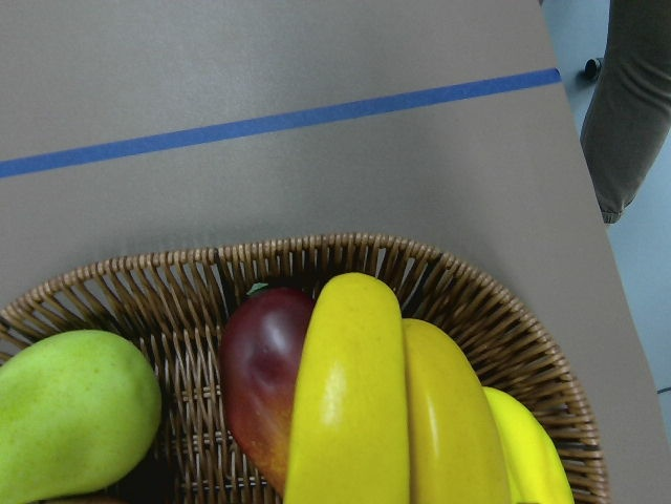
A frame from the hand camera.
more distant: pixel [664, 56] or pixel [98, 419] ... pixel [664, 56]
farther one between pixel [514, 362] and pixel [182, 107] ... pixel [182, 107]
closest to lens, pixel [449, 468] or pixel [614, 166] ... pixel [449, 468]
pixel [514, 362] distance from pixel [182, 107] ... 9in
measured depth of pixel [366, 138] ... 11in
